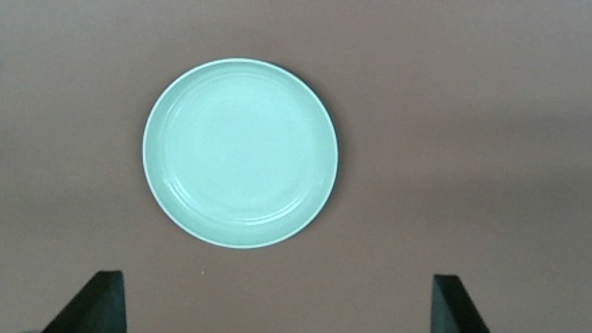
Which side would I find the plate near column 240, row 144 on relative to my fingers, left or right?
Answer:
left
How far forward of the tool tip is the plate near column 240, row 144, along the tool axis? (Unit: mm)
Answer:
383 mm
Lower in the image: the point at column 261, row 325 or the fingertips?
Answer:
the point at column 261, row 325
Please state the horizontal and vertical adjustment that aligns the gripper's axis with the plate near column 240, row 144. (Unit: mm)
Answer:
66 mm to the left, 36 mm down
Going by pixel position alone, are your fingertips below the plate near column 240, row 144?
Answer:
yes
